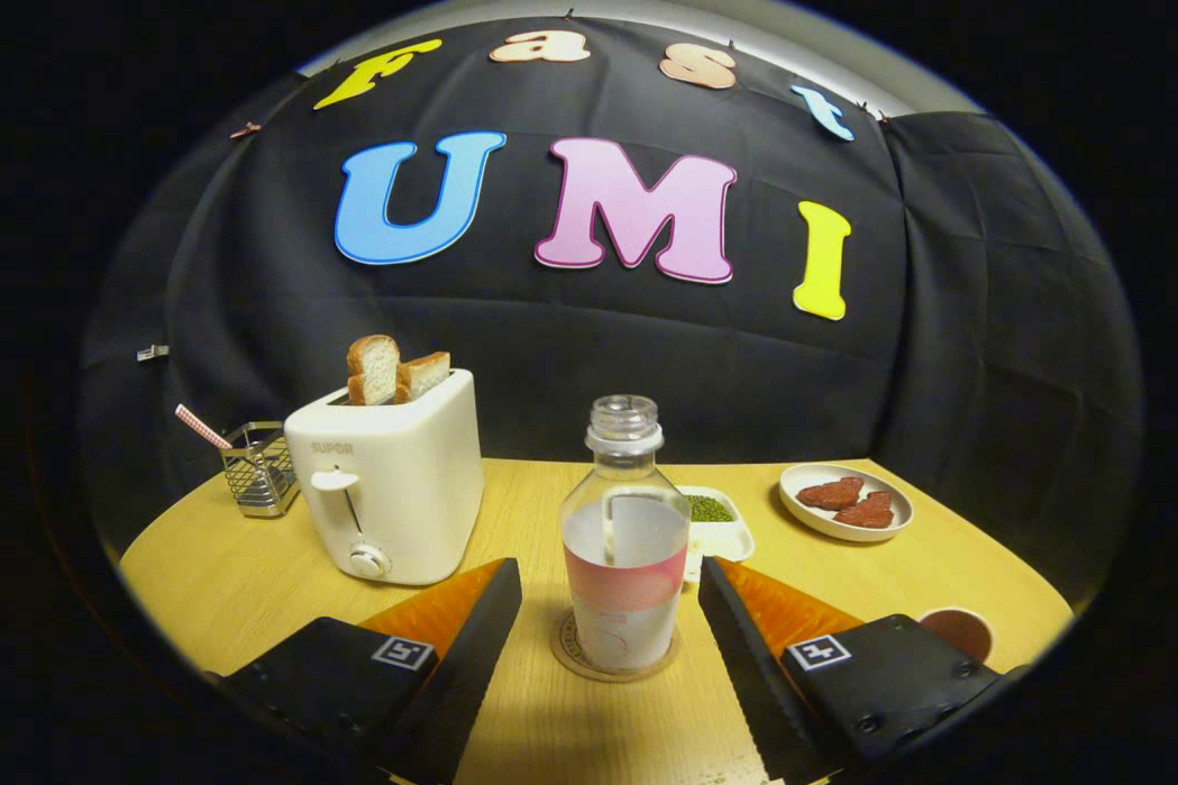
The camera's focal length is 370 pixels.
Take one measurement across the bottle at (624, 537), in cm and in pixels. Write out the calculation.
Actual span ≈ 5.2 cm
Opposite edges: (562, 536), (689, 540)
Span in pixels = √((689 - 562)² + (540 - 536)²) = 127 px
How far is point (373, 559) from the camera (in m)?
0.209
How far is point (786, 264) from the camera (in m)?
0.607
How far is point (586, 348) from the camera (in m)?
0.567
